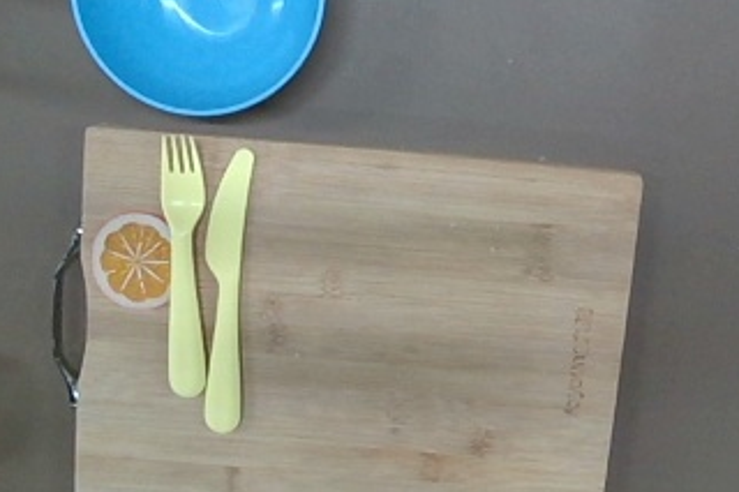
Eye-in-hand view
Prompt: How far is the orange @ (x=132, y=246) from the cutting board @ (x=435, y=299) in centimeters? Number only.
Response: 18.2

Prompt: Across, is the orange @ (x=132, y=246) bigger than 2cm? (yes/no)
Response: Yes.

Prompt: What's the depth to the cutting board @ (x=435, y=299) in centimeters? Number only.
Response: 54.0

